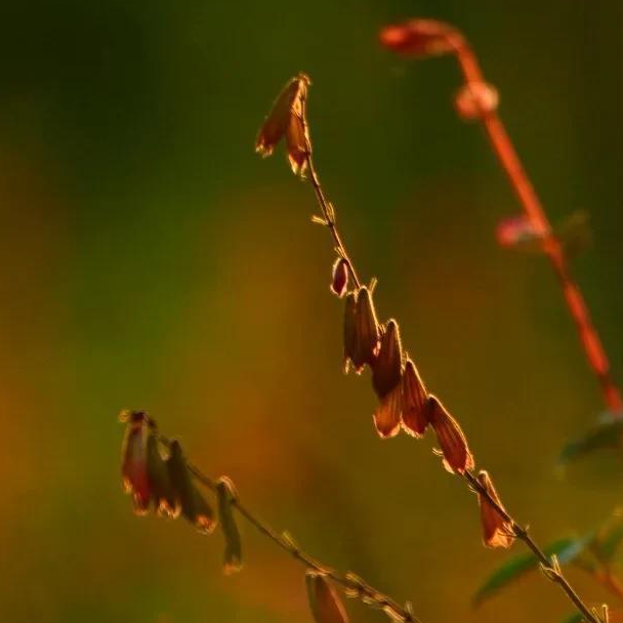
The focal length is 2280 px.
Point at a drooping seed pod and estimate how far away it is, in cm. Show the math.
Location: (288, 126)
Opposite edges: (293, 76), (293, 171)
Size in pixels = 171 - 76 = 95 px
True size: about 1.4 cm
Distance = focal length * true size / size in pixels = 2280 * 1.4 / 95 = 33.6 cm
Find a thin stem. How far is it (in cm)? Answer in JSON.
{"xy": [556, 574], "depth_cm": 33.4}
